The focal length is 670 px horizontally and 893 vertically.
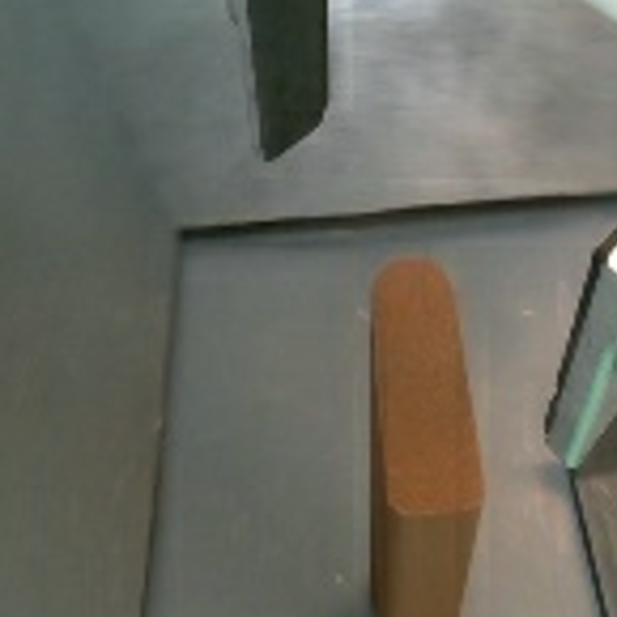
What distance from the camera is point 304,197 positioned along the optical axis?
410 mm

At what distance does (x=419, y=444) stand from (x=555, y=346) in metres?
0.23

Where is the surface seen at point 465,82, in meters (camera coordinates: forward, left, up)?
(0.402, -0.095, 0.101)

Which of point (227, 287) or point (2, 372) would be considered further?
point (227, 287)

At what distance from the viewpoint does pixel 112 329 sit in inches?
13.57

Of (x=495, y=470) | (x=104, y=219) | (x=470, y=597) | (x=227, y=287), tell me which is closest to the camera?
(x=470, y=597)

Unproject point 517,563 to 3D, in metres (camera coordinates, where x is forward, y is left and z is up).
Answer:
(0.297, -0.097, -0.089)

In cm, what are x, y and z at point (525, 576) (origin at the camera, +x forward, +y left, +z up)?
(29.4, -10.1, -9.3)

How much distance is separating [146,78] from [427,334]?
283 mm

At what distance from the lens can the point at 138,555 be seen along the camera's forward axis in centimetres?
30.4

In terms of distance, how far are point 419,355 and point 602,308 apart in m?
0.07

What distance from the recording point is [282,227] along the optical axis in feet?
1.38

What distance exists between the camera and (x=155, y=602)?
30.4 centimetres

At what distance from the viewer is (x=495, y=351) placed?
0.36 meters

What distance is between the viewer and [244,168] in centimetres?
41.0

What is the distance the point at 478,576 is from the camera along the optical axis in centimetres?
29.6

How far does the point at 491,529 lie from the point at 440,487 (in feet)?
0.56

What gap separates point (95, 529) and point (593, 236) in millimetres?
305

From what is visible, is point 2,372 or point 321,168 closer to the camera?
point 2,372

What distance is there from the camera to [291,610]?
0.30m

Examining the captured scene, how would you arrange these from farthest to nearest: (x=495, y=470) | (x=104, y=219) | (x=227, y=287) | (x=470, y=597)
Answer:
(x=227, y=287), (x=104, y=219), (x=495, y=470), (x=470, y=597)

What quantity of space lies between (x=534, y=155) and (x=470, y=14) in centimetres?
7.3
